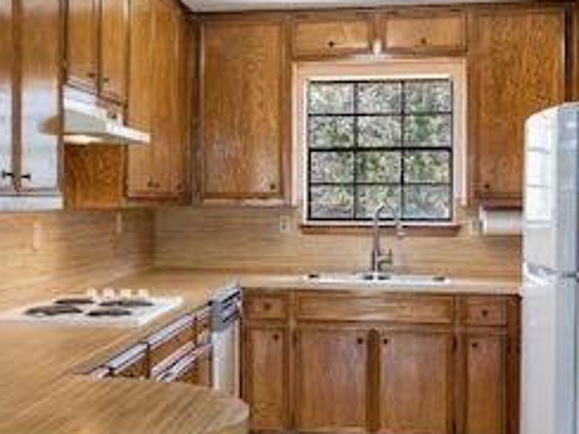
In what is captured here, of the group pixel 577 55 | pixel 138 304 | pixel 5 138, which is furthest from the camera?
pixel 577 55

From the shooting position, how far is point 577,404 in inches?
122

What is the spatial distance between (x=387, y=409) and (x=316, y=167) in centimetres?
144

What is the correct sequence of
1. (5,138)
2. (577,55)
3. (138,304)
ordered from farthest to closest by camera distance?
(577,55), (138,304), (5,138)

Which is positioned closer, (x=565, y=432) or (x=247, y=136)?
(x=565, y=432)

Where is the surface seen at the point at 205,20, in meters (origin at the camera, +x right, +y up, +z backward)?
(-0.47, 1.08, -5.23)

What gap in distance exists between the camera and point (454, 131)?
535 cm

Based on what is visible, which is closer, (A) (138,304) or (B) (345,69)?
(A) (138,304)

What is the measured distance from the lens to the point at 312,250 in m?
5.48

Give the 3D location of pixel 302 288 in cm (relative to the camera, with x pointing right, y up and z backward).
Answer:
(6, -36, -484)

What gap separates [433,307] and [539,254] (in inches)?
60.1

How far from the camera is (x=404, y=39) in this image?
5120 millimetres

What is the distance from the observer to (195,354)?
12.3 ft

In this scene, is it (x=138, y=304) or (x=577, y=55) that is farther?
(x=577, y=55)

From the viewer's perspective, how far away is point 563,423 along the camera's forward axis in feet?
10.2

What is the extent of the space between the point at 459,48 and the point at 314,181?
42.6 inches

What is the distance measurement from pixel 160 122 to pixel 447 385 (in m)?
1.90

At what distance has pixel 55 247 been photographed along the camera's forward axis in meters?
4.15

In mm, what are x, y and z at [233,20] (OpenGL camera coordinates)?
(-309, 1073, -5203)

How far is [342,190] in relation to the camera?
216 inches

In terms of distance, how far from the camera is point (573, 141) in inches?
121

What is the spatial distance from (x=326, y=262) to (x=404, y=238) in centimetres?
45

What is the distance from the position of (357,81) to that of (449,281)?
1249mm
